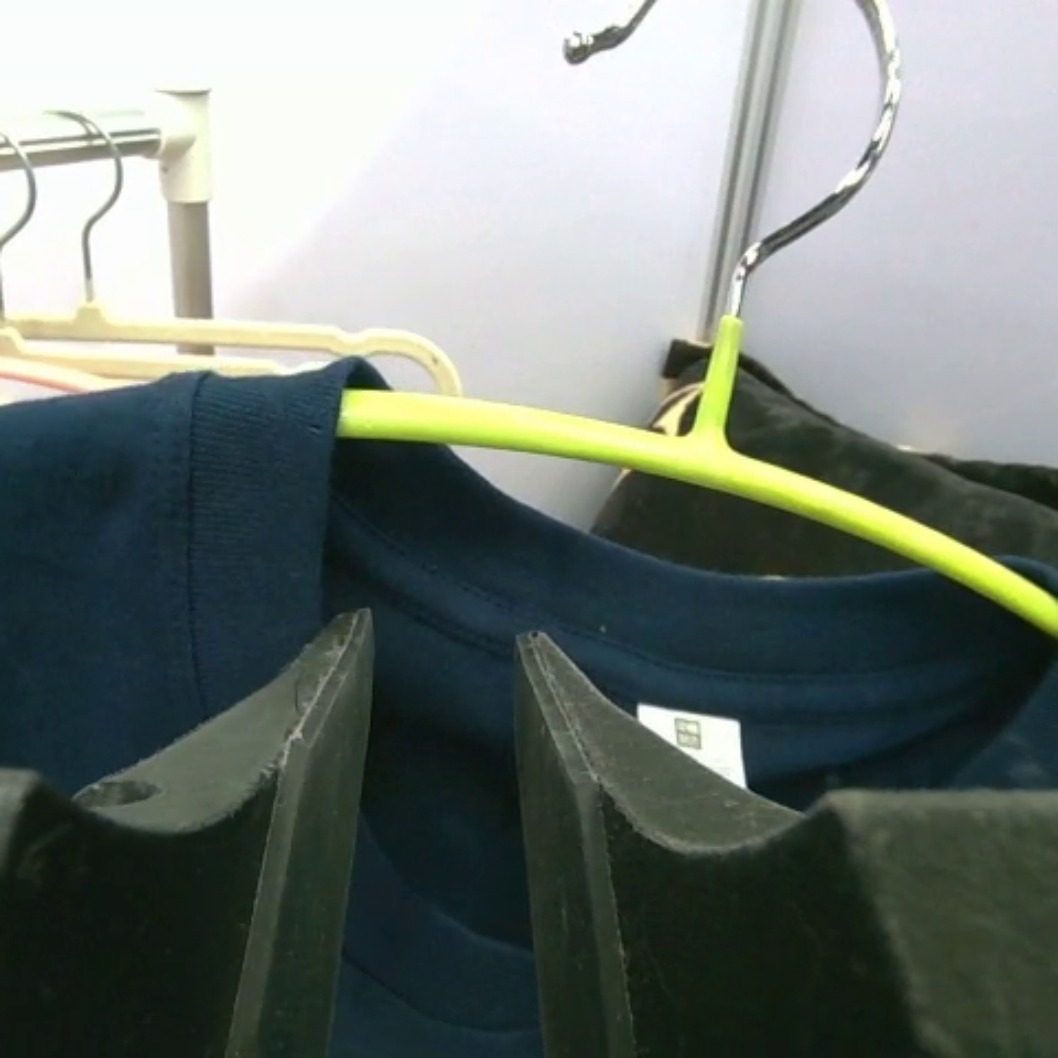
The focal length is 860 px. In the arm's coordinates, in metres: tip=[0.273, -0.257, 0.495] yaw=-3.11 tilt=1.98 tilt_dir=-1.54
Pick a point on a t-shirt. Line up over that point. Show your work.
T-shirt: pixel (42, 585)
Where the gripper would land: (435, 859)
Gap right in the picture: about -0.068 m
Gap up in the picture: about -0.001 m
Picture right, in the arm's axes = (cos(yaw), sin(yaw)) = (cos(-3.11), sin(-3.11)) = (-1.000, -0.032)
Picture up, in the arm's axes = (-sin(yaw), cos(yaw)) = (0.032, -1.000)
Move = gap right * picture right + gap up * picture up = -0.068 * (-1.000, -0.032) + (-0.001) * (0.032, -1.000) = (0.068, 0.003) m
Target = tip + move = (0.273, -0.257) + (0.068, 0.003) = (0.341, -0.254) m
Distance to move = sqrt(0.068^2 + 0.003^2) = 0.068 m
Lined up before the move (within 0.02 m)? 0.068 >= 0.02, so no
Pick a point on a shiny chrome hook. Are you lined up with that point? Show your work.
Shiny chrome hook: pixel (91, 126)
Where the gripper would land: (435, 859)
Gap right in the picture: about -0.154 m
Gap up in the picture: about 0.272 m
Picture right, in the arm's axes = (cos(yaw), sin(yaw)) = (cos(-3.11), sin(-3.11)) = (-1.000, -0.032)
Picture up, in the arm's axes = (-sin(yaw), cos(yaw)) = (0.032, -1.000)
Move = gap right * picture right + gap up * picture up = -0.154 * (-1.000, -0.032) + 0.272 * (0.032, -1.000) = (0.163, -0.267) m
Target = tip + move = (0.273, -0.257) + (0.163, -0.267) = (0.436, -0.524) m
Distance to move = sqrt(0.163^2 + (-0.267)^2) = 0.313 m
Lined up (within 0.02 m)? 0.313 >= 0.02, so no
